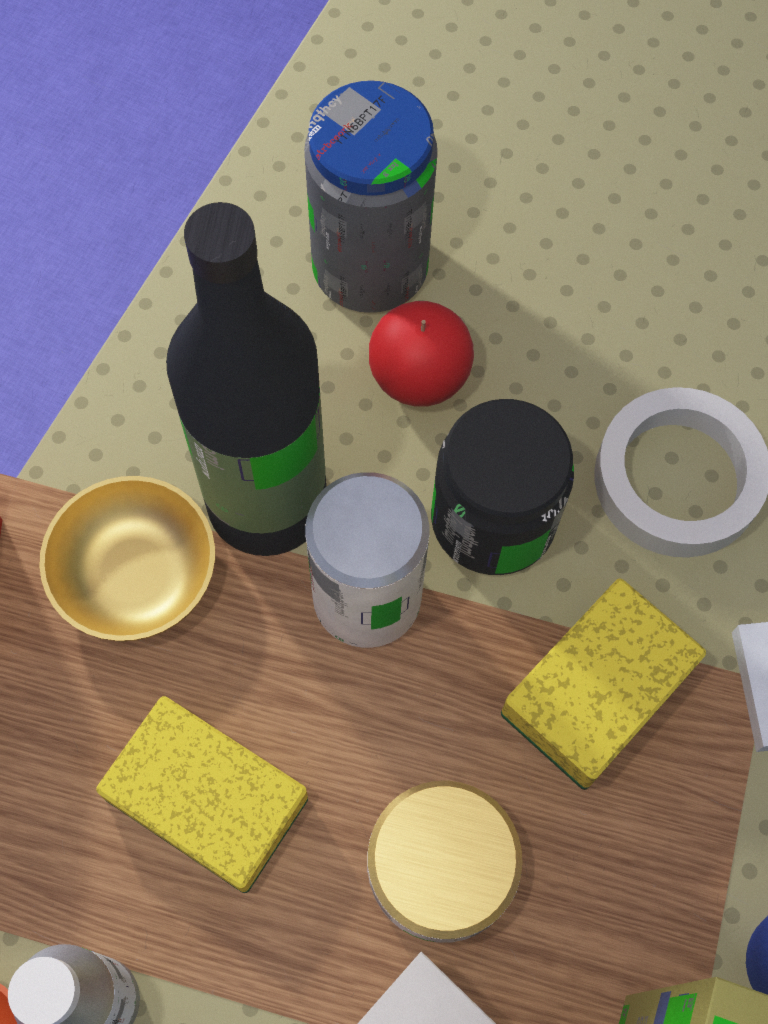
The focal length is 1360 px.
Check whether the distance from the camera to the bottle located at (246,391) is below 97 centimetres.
Yes.
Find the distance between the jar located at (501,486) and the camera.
About 75.7 centimetres.
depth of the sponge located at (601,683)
About 77.9 centimetres.
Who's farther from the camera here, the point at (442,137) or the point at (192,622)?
The point at (442,137).
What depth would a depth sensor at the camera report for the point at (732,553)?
About 84.9 centimetres.
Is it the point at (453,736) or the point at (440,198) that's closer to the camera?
The point at (453,736).
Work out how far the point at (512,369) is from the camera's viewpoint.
About 89.4 centimetres.
